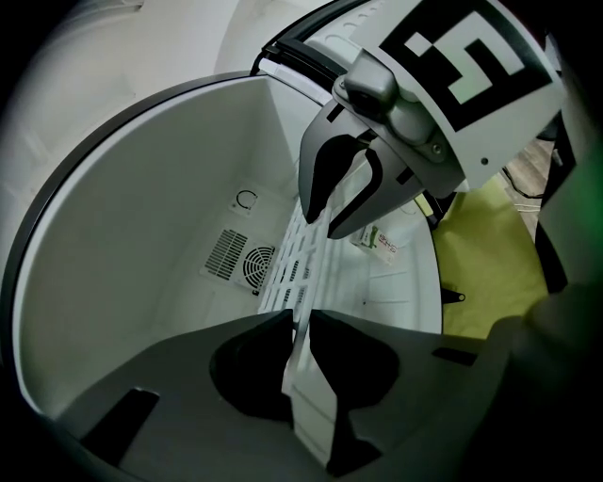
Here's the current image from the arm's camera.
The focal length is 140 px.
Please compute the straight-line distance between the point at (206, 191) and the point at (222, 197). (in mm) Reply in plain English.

A straight line from the point at (206, 191) to the point at (222, 197) would be 70mm long.

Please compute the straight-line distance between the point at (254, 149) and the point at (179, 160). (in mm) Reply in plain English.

A straight line from the point at (254, 149) to the point at (179, 160) would be 167mm long.

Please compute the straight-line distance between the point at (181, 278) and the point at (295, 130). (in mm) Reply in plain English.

A straight line from the point at (181, 278) to the point at (295, 130) would be 298mm long.

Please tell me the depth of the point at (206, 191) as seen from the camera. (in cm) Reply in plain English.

The point at (206, 191) lies at roughly 18.5cm from the camera.

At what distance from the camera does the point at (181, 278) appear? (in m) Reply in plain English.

In camera coordinates, the point at (181, 278) has a depth of 0.184m.

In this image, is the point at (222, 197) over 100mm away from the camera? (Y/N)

Y.

